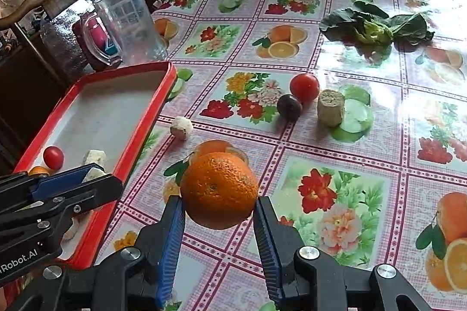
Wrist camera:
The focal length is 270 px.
Question: Would a stick that only spans the distance from the camera to the large orange at (218,185) be long enough to touch the small red fruit at (304,86) from the camera?
Answer: No

Question: To move the small red fruit at (304,86) toward the middle of the image, do I slide it left or right?
Answer: Left

Question: If I want to set a napkin beside the dark fruit at (290,109) on the side facing the large orange at (218,185), which side of the dark fruit at (290,109) is that in the image, left or right?
Answer: Left

Question: Quick one: tapping the large orange at (218,185) to move it farther from the dark fruit at (290,109). right or left side, as seen in the image?
Answer: Right

